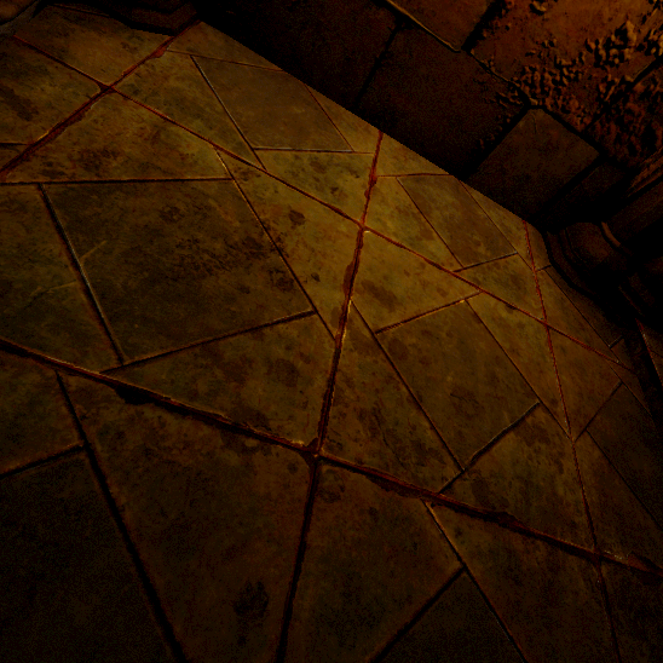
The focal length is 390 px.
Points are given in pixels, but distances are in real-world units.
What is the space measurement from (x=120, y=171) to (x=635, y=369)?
2788 millimetres

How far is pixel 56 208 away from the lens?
44.7 inches

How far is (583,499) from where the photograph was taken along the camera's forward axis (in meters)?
1.54

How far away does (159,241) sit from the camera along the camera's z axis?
1241mm

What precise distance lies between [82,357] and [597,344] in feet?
8.18

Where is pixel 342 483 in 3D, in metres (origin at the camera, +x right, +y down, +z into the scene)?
(0.03, 0.44, 1.12)

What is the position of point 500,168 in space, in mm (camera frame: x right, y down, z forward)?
(1041, -1004, 2418)

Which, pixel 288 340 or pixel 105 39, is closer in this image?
pixel 288 340

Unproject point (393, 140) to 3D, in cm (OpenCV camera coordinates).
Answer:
(38, -116, 237)

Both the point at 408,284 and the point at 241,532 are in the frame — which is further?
the point at 408,284

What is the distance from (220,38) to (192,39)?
0.19m

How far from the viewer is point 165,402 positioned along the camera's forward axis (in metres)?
1.00

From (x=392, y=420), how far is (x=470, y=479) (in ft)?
1.12

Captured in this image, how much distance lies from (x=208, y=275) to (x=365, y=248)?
0.74m

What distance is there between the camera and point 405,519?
3.77ft

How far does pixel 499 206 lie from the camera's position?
102 inches

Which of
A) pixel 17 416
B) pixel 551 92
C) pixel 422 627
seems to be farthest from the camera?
pixel 551 92

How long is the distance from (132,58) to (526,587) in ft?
8.14

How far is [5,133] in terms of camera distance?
118 centimetres

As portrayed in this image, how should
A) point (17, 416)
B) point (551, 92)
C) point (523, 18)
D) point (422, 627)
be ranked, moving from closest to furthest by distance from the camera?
point (17, 416) → point (422, 627) → point (523, 18) → point (551, 92)

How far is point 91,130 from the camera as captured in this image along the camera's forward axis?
134 centimetres

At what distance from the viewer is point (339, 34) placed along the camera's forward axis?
6.62 feet

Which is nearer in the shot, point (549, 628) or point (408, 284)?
point (549, 628)
